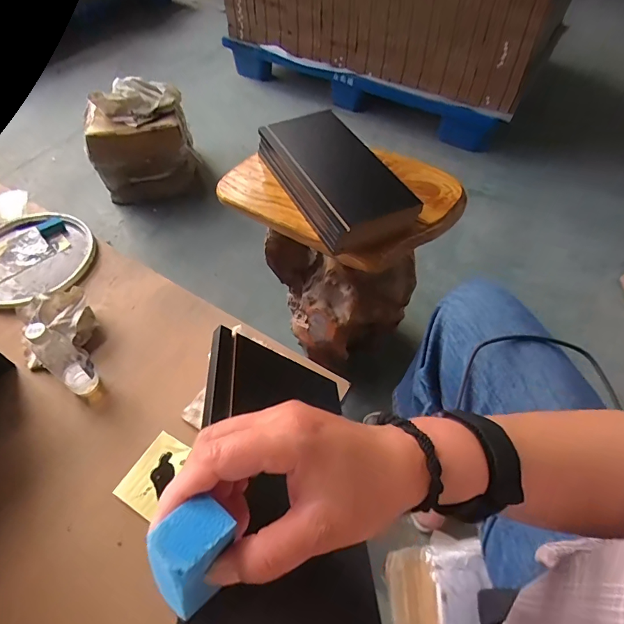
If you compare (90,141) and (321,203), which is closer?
(321,203)

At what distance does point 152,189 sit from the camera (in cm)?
142.0

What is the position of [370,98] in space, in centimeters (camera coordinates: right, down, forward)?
(23.6, -86.7, 172.8)

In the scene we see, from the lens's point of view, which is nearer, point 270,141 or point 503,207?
point 270,141

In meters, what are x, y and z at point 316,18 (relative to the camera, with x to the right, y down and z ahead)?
(0.017, -1.124, 1.629)

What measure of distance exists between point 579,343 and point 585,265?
405mm

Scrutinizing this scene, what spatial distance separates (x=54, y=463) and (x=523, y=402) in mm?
772

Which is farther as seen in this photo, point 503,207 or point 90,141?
point 503,207

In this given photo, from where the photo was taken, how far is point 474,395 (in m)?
0.508

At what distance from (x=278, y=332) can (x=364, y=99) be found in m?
1.110

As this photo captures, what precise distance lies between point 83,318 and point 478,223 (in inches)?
46.23

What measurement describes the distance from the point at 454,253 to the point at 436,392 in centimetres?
86.9

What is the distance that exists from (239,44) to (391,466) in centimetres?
209.1

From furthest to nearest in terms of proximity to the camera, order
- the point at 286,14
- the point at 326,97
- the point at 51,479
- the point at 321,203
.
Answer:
the point at 326,97 → the point at 286,14 → the point at 51,479 → the point at 321,203

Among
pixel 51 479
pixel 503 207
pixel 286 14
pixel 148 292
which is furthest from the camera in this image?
pixel 286 14

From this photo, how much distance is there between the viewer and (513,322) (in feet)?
1.679

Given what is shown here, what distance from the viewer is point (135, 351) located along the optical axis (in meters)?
0.901

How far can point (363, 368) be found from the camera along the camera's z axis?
3.419 ft

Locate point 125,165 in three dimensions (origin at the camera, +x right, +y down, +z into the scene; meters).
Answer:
(-0.582, -0.457, 1.325)

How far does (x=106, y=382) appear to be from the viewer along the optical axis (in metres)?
0.853

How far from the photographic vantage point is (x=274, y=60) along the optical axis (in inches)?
72.60

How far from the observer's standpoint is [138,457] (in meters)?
0.769

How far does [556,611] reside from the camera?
27.4cm
